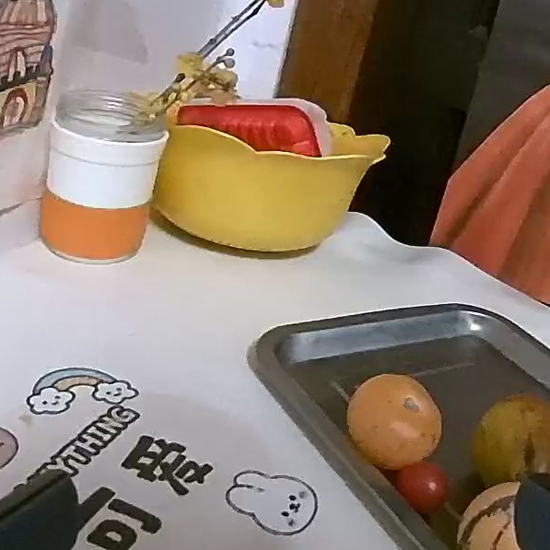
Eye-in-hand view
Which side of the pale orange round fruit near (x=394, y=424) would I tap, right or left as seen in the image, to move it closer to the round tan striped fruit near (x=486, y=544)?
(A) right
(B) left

(B)

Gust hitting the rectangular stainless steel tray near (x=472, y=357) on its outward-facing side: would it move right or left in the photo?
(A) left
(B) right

(A)

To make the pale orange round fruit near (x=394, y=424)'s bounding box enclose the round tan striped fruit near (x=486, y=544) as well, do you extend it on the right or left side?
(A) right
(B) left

(A)

